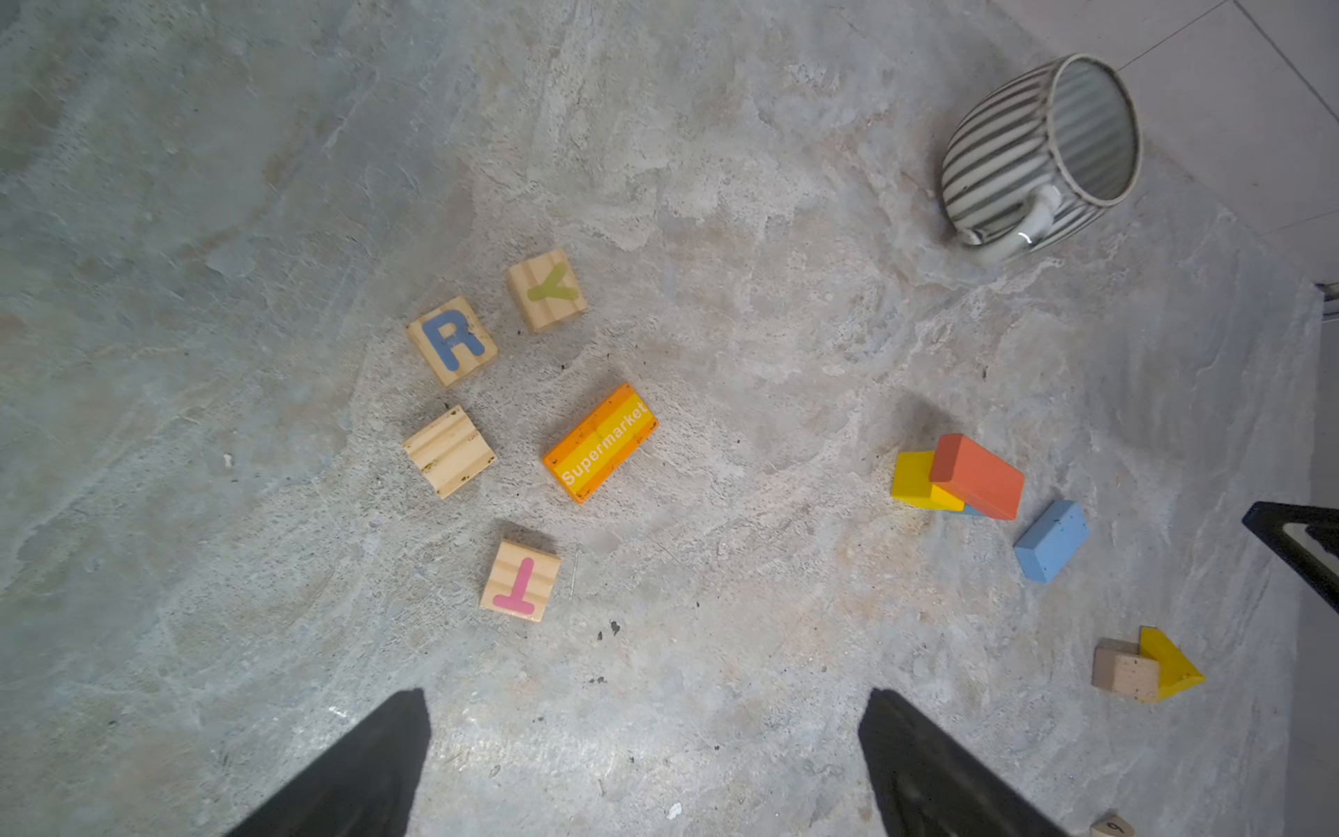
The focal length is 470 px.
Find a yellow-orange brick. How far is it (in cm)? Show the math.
Pixel: (601, 444)
Endpoints: (560, 483), (645, 403)
Size in the image = √((645 − 560)² + (483 − 403)²) = 117 px
True size ≈ 5.8 cm
Depth = focal length × true size / size in the image = 470 × 5.8 / 117 = 23.3 cm
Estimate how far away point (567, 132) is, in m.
0.252
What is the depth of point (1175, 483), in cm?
43.3
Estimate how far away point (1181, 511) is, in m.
0.435
